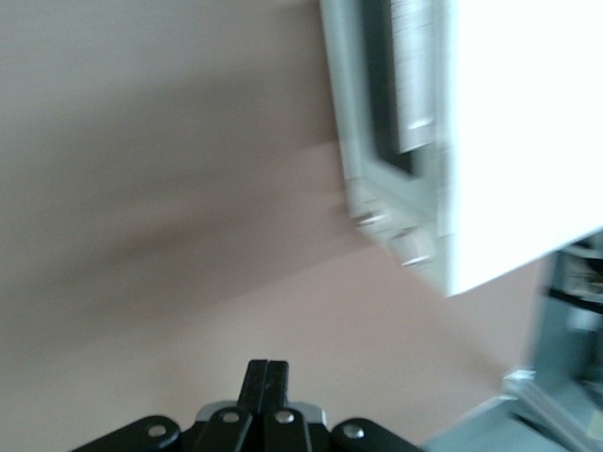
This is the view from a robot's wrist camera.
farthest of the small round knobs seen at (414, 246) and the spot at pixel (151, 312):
spot at pixel (151, 312)
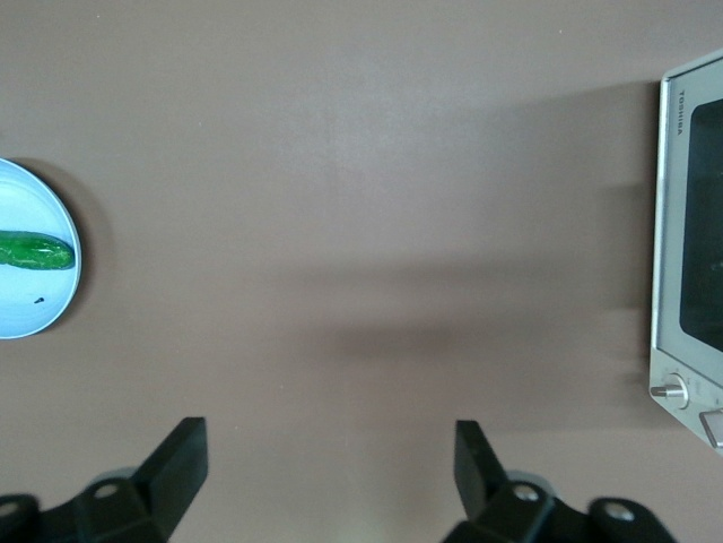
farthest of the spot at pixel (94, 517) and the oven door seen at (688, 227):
oven door seen at (688, 227)
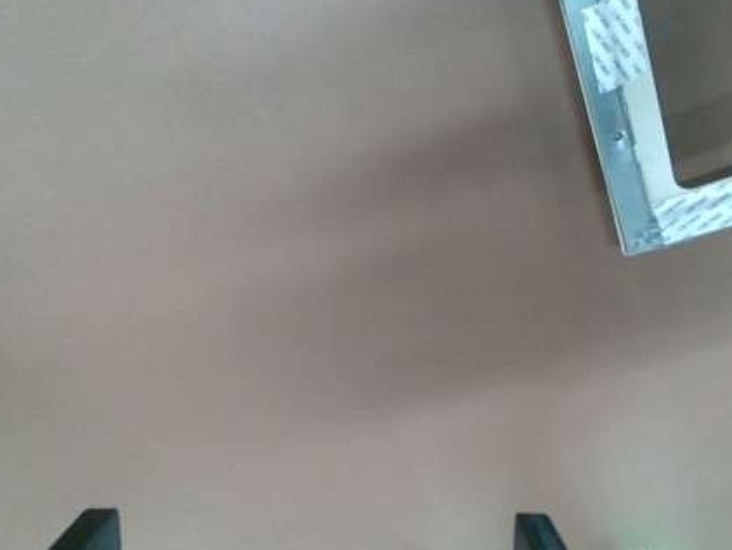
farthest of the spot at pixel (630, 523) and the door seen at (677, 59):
spot at pixel (630, 523)
